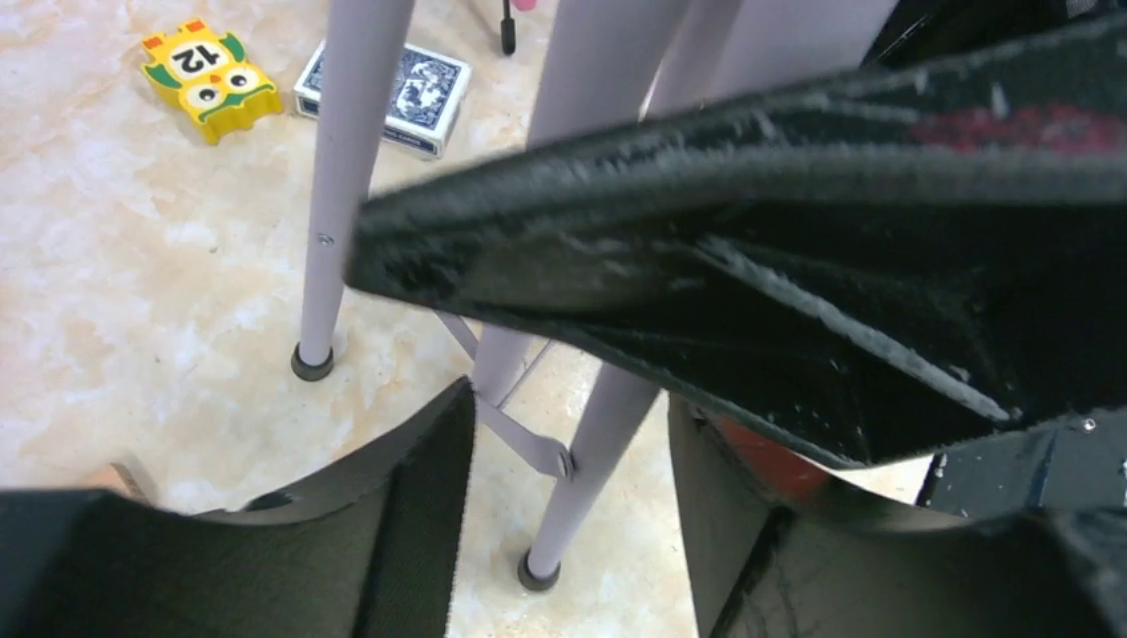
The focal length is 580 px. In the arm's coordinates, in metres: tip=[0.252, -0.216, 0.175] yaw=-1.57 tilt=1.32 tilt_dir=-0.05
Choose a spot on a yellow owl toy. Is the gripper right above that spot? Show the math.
Yellow owl toy: at (201, 73)
Where the gripper would land: (572, 393)
Offset right in the image ≈ -0.191 m
Offset up in the image ≈ 0.218 m
Image right, in the arm's axes = (cos(yaw), sin(yaw)) = (cos(-1.57), sin(-1.57)) = (0.001, -1.000)
Image up, in the arm's axes = (-sin(yaw), cos(yaw)) = (1.000, 0.001)
Move = offset right · image right + offset up · image up = -0.191 · (0.001, -1.000) + 0.218 · (1.000, 0.001) = (0.218, 0.191) m
Target = tip + move = (0.252, -0.216) + (0.218, 0.191) = (0.470, -0.025) m
Distance to move = √(0.218² + 0.191²) = 0.290 m
Lined up (within 0.02 m)? 0.290 ≥ 0.02, so no
